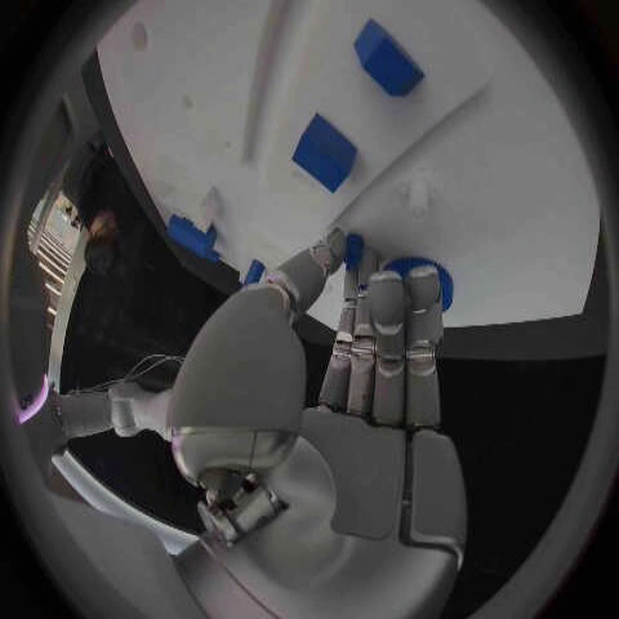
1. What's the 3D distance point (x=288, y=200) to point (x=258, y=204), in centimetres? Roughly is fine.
3
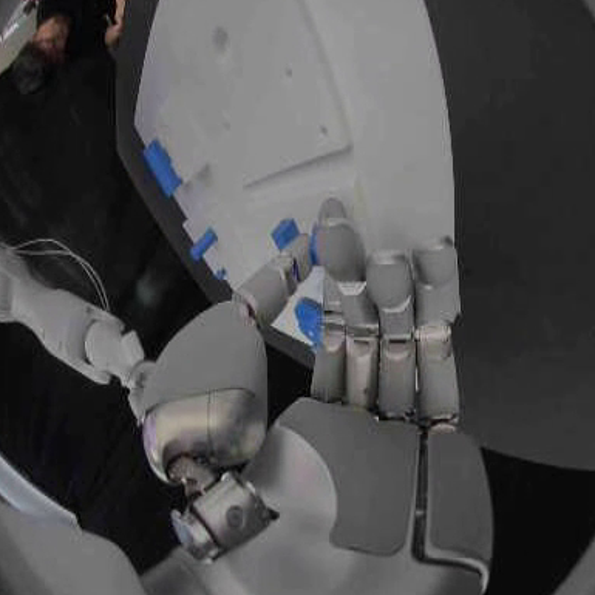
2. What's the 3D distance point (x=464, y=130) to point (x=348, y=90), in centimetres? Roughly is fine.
6
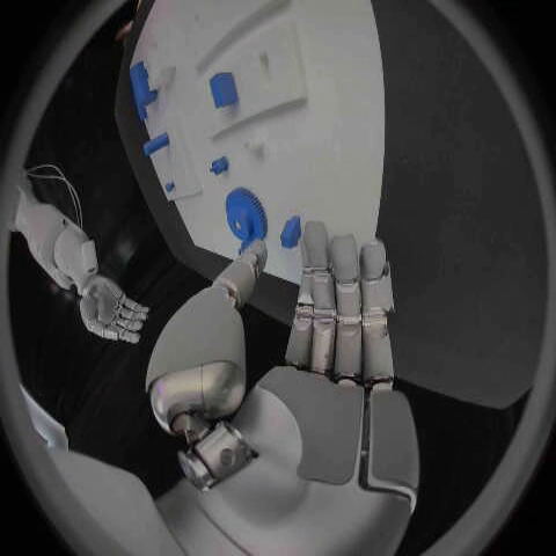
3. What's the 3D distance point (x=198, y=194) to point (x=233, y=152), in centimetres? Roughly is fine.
11
